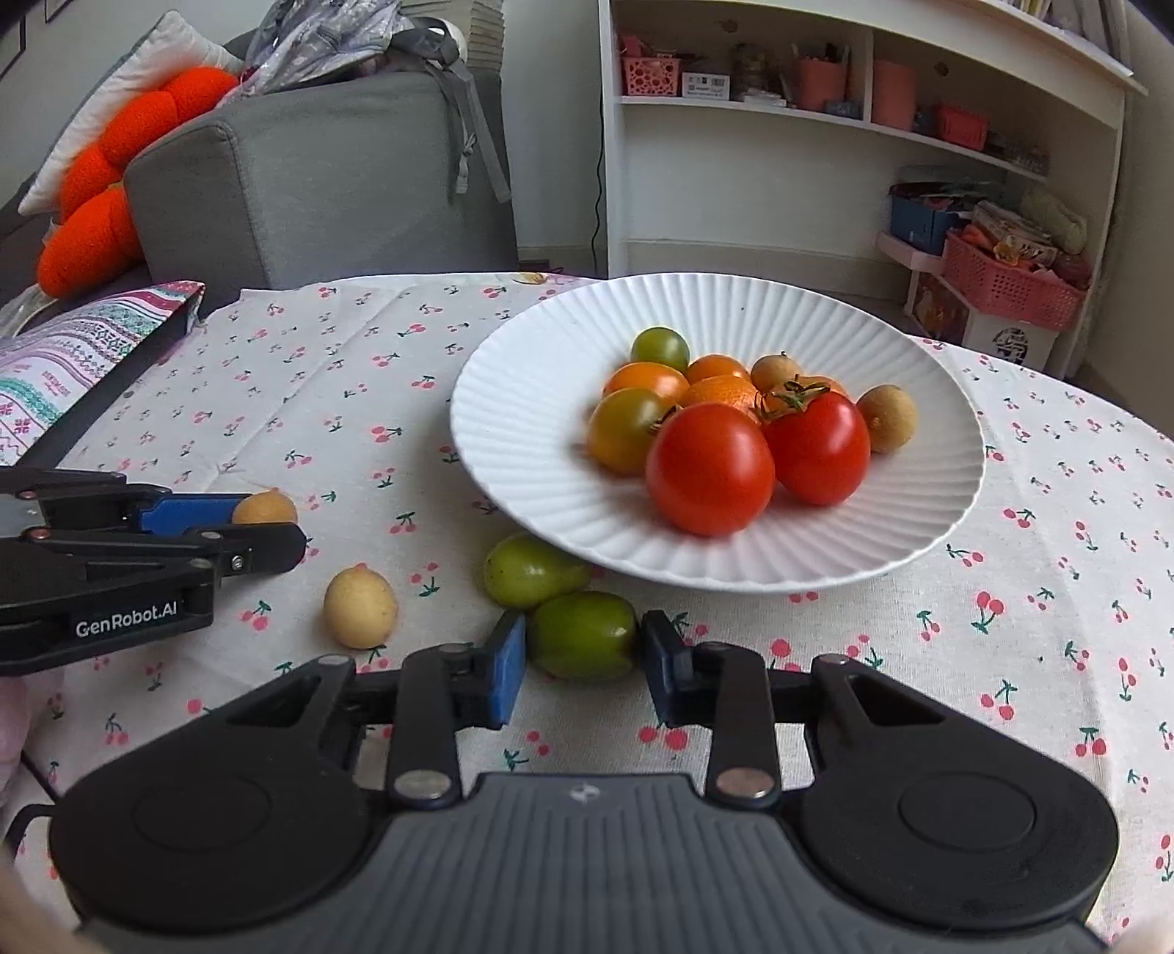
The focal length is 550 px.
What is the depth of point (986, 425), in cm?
23.2
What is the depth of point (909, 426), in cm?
17.5
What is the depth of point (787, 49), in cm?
76.7
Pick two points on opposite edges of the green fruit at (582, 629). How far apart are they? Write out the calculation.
True size ≈ 2.5 cm
Endpoints: (582, 591), (582, 682)
Size in the image = 682 − 591 = 91 px
